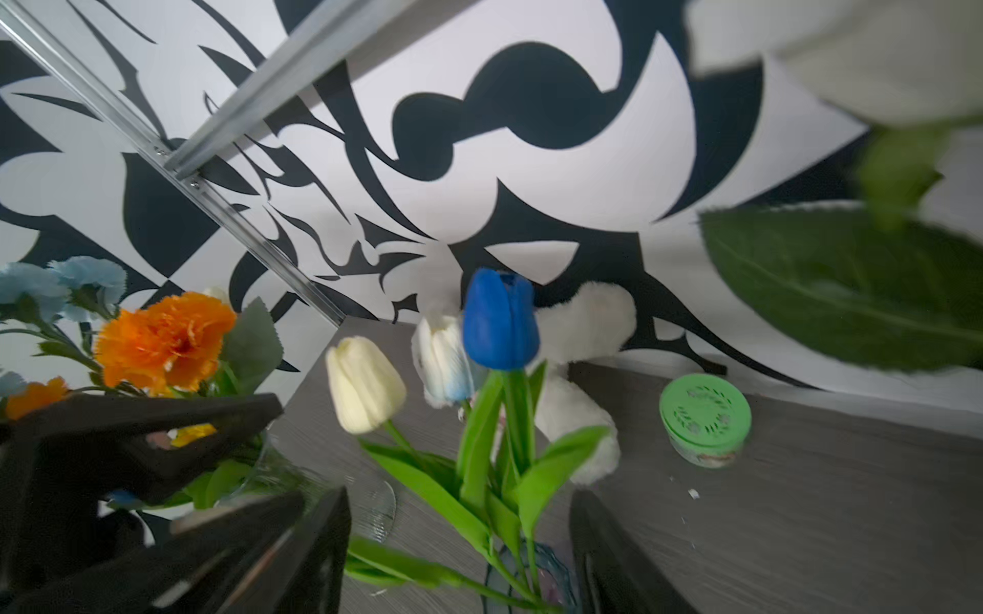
[request] Can you confirm the dark-blue tulip lies to the right of the end effector? Reply YES or NO.
[reply] YES
[request] From the camera's perspective on the wrist, up or down to point at the dark-blue tulip?
[reply] up
[request] Am I, at my fingertips, closer than 40 centimetres to the round green-lidded tub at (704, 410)? Reply YES or NO.
[reply] YES
[request] Determine if the end effector, advanced 4 centimetres along its pointing direction, would still be short of the dark-blue tulip. Reply YES or NO.
[reply] YES
